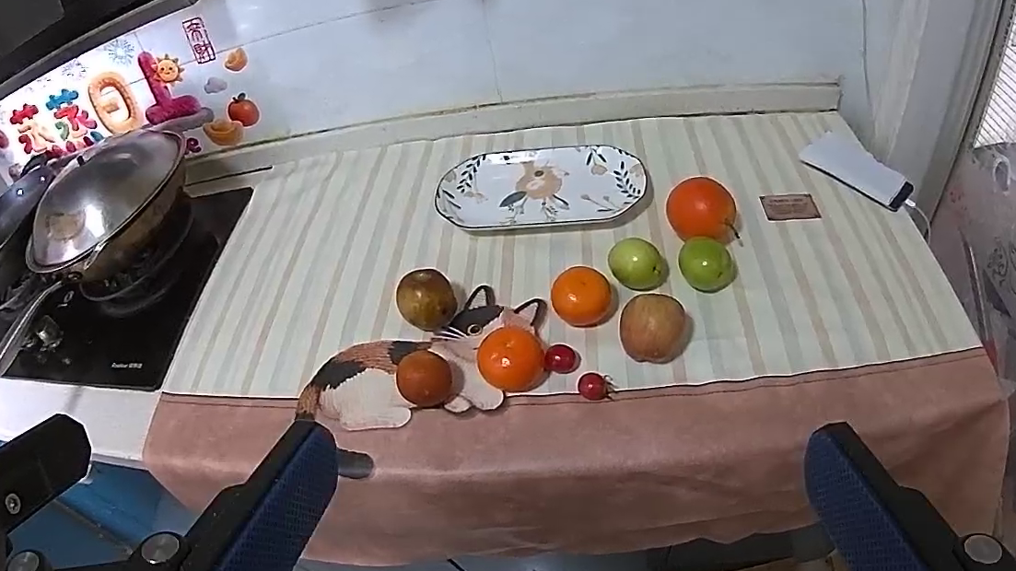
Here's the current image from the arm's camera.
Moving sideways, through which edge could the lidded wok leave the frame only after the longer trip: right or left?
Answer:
Right
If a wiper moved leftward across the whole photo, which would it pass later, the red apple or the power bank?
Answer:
The red apple
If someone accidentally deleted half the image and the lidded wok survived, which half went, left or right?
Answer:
Right
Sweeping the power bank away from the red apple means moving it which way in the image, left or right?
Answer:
Right
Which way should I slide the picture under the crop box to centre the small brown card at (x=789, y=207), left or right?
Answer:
Left
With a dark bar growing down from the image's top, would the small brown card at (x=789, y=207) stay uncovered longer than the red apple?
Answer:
No
